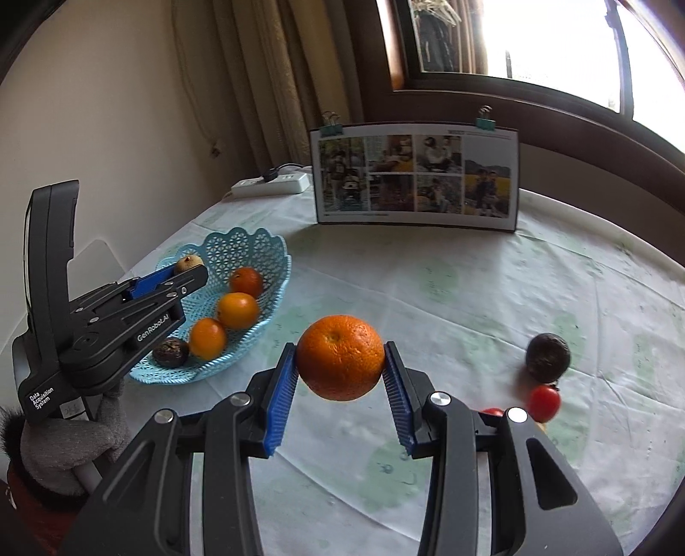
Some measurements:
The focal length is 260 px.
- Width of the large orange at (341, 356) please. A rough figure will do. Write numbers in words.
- four centimetres
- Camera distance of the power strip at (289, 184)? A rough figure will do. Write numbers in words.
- fifty centimetres
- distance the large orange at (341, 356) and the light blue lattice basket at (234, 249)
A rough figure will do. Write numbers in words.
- twenty-six centimetres
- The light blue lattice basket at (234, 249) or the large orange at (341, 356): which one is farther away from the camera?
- the light blue lattice basket
